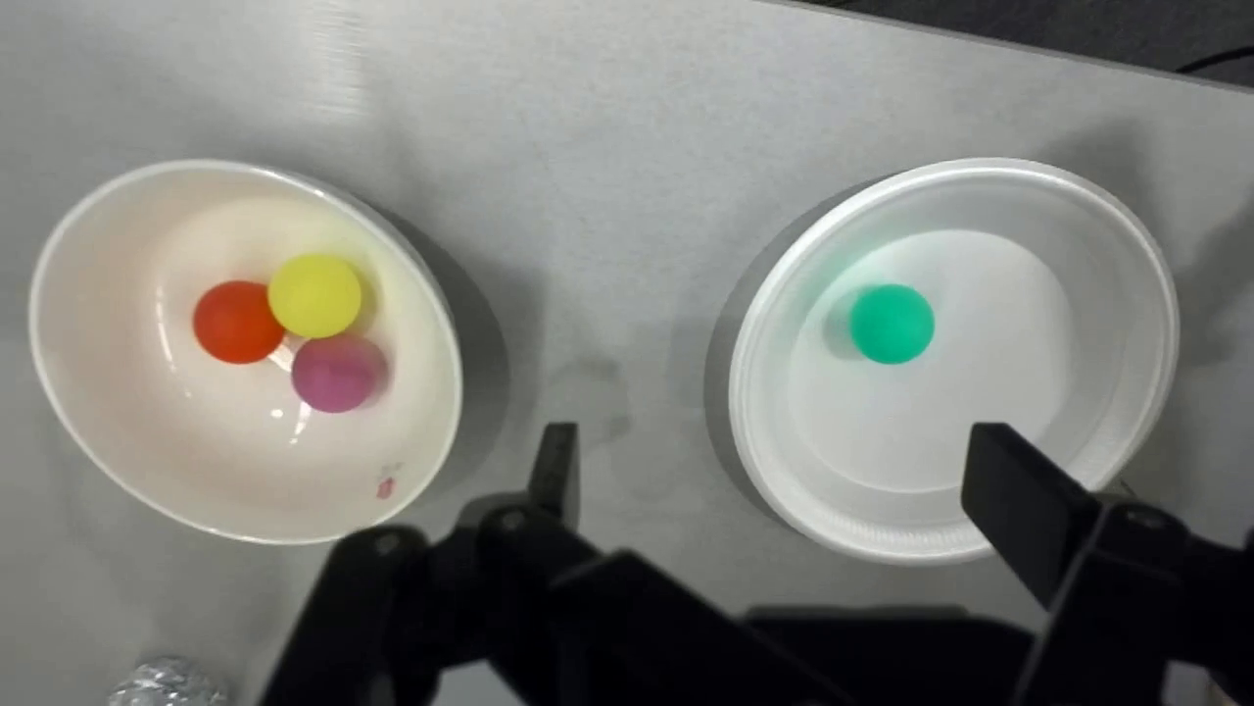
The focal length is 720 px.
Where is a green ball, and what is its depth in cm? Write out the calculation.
Location: (891, 324)
Edge pixels: (891, 284), (891, 364)
Apparent span = 364 − 284 = 80 px
True span ≈ 3.9 cm
Depth = focal length × true span / apparent span = 720 × 3.9 / 80 = 35.1 cm
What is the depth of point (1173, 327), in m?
0.357
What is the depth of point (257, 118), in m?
0.335
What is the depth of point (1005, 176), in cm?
32.9
